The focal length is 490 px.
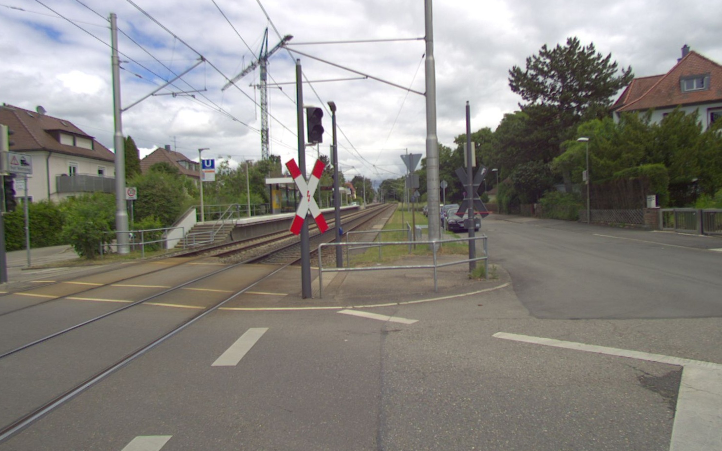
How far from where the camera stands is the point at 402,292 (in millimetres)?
8993

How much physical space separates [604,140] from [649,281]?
2321 cm

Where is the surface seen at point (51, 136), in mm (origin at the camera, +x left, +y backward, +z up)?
(26492, -42550, 7470)

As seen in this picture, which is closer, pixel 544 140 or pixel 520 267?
pixel 520 267

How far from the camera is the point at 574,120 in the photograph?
137 ft

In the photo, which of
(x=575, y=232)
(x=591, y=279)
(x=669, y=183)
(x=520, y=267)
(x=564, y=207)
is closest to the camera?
(x=591, y=279)

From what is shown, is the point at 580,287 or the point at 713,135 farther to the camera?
the point at 713,135

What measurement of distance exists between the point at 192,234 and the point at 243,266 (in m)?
13.5

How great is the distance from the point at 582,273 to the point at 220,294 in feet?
25.9

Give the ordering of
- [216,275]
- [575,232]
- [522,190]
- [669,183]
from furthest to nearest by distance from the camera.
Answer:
1. [522,190]
2. [575,232]
3. [669,183]
4. [216,275]

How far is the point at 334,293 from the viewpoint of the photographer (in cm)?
911

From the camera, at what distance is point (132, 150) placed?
141 feet

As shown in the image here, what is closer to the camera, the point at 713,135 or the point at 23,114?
the point at 713,135

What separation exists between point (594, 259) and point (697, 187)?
62.1 ft

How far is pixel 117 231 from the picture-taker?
18.4m

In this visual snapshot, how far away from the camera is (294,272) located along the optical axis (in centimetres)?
1226

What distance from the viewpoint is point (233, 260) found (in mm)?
16202

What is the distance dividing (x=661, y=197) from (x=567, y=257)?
10.9m

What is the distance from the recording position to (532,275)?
36.3 ft

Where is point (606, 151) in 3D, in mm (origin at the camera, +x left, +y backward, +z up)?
(-13885, -27245, 4040)

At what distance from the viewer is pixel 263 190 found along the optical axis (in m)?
42.1

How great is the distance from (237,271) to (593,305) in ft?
28.0

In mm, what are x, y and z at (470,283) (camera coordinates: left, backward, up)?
(-2245, -9983, -1146)
